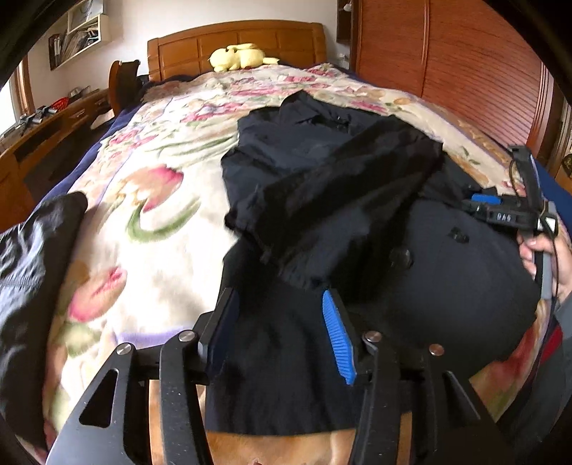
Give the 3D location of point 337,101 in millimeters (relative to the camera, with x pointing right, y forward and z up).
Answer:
(166, 530, 399)

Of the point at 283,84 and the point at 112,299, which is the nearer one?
the point at 112,299

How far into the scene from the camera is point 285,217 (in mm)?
166

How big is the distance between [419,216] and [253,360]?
204mm

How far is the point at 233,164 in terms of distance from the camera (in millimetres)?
273

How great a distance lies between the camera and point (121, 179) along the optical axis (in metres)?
0.293

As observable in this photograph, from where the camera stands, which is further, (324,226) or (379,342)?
(324,226)

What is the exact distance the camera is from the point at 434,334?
11.6cm

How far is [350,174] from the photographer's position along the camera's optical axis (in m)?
0.199

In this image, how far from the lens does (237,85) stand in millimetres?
837

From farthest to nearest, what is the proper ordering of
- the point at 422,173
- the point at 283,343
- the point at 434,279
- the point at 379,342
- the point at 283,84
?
1. the point at 283,84
2. the point at 422,173
3. the point at 434,279
4. the point at 283,343
5. the point at 379,342

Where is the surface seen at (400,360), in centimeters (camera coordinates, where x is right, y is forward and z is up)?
(4.2, 6.0, -4.2)

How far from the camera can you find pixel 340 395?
0.096 m

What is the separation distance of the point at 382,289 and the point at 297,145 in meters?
0.245

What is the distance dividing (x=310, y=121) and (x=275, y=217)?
31.1 cm

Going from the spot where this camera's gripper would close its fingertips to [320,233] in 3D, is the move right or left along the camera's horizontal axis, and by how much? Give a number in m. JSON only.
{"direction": "right", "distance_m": 0.031}

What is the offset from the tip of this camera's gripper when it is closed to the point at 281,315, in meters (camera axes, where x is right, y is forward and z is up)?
(0.002, 0.004, -0.013)

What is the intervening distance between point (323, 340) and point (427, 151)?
0.323 metres

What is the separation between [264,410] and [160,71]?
1734mm

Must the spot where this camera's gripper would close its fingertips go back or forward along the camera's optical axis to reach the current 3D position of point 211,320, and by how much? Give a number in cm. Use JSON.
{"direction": "back", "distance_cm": 4.7}

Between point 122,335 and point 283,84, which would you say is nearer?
point 122,335

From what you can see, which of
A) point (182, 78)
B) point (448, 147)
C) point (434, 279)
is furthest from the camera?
point (182, 78)

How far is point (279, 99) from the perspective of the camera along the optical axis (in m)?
0.593

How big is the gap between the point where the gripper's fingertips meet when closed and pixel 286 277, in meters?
0.024

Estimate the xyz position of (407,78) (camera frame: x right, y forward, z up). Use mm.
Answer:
(645, 748, 814)

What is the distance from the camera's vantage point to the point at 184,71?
1059 mm

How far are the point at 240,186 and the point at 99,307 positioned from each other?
0.188m
